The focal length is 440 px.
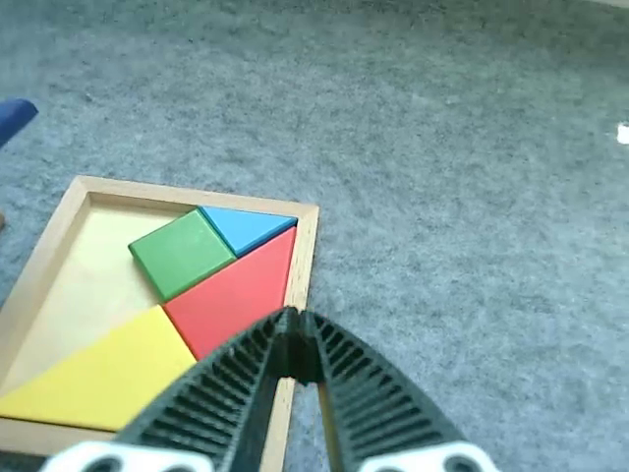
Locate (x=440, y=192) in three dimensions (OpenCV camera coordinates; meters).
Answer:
(0.062, -0.024, 0.237)

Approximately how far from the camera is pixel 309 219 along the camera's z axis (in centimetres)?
21.1

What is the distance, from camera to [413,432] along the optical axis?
78 millimetres

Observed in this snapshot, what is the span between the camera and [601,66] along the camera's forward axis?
0.313 metres

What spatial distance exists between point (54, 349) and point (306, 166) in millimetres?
143

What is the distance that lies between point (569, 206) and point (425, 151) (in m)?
0.082

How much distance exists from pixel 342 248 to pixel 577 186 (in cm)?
13.9

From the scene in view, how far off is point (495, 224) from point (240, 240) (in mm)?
129

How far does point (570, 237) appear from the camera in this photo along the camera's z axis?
22.6cm

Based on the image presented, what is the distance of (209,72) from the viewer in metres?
0.281

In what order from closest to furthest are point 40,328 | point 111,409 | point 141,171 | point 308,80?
point 111,409 → point 40,328 → point 141,171 → point 308,80

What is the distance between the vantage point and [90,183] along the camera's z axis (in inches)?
8.43

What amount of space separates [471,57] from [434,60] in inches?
1.06

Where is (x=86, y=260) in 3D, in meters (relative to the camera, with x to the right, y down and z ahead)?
(-0.106, 0.011, 0.198)

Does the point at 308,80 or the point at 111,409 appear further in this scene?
the point at 308,80

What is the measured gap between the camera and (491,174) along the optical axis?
24.7cm

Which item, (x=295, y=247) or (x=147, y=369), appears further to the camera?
(x=295, y=247)

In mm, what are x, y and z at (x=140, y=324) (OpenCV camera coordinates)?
(-73, 35, 175)

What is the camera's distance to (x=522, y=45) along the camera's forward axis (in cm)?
32.1

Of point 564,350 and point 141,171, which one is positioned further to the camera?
point 141,171

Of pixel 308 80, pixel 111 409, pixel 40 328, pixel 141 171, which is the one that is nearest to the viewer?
pixel 111 409

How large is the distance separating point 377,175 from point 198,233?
3.95 inches

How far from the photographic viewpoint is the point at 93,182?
0.704 feet
